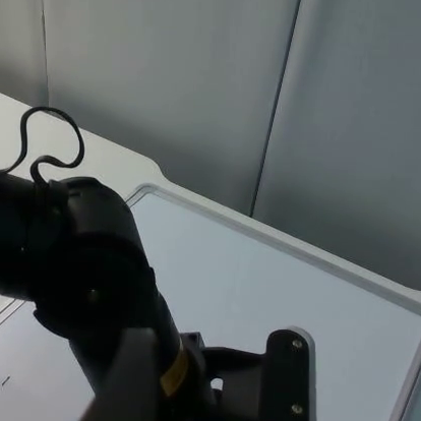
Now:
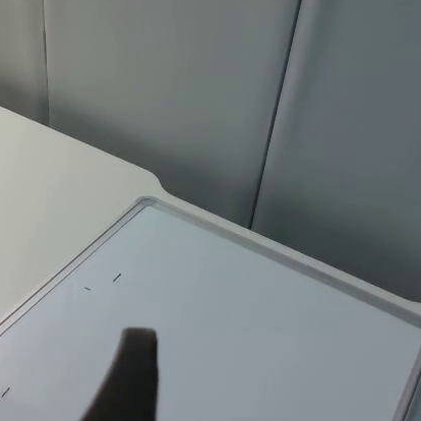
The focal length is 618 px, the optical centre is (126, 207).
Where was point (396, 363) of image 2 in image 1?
[397, 351]
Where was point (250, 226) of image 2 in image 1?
[252, 213]
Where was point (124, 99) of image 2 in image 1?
[125, 85]
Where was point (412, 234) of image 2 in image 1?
[415, 222]
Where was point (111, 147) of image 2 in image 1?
[111, 135]
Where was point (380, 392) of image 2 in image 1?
[382, 380]
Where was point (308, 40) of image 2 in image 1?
[311, 25]
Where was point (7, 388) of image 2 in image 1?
[7, 377]
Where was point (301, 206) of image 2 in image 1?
[303, 194]
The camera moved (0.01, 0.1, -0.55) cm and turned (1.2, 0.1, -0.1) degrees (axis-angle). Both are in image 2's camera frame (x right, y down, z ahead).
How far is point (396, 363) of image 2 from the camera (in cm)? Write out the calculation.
Match in image 1: (397, 351)
Lens distortion: too large to triangulate
Depth by eye ≈ 63.9 cm
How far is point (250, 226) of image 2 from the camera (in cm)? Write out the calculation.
Match in image 1: (252, 213)
Lens distortion: small
With the camera's turn undone = (252, 213) rotated by (-1.2, -0.1, 0.1) degrees = (251, 226)
Disparity in x = 251 − 250 = 1 px, too small to triangulate
Depth by eye ≈ 89.9 cm
